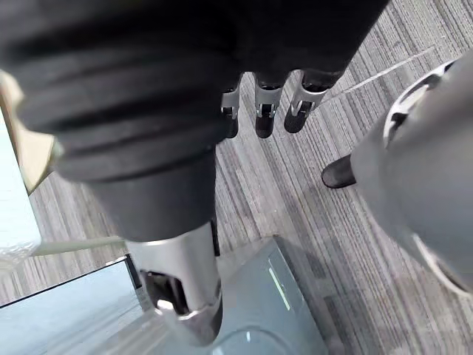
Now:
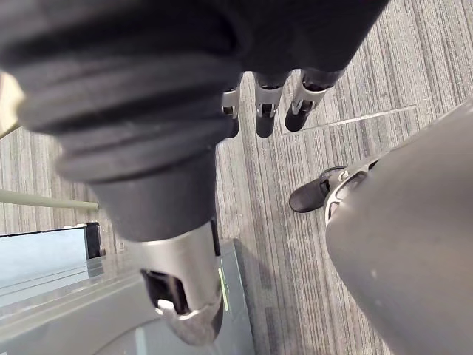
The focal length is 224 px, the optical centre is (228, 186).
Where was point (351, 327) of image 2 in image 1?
[423, 297]
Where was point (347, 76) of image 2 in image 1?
hidden
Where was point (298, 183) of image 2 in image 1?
[326, 161]
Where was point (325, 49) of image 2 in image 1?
on the gripper
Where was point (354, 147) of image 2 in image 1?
[378, 107]
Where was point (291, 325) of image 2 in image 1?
[357, 309]
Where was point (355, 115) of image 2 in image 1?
[370, 74]
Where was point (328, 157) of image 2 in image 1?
[352, 125]
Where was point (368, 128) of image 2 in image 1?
[388, 83]
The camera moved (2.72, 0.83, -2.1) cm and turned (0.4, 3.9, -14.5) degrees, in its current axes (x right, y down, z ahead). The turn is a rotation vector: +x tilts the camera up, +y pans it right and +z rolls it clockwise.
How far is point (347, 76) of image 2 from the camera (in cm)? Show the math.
Match in image 1: hidden, so can't triangulate
Estimated depth ≈ 55.1 cm
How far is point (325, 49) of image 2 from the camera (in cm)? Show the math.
Match in image 1: it moves with the camera, so can't triangulate
Estimated depth ≈ 7.5 cm
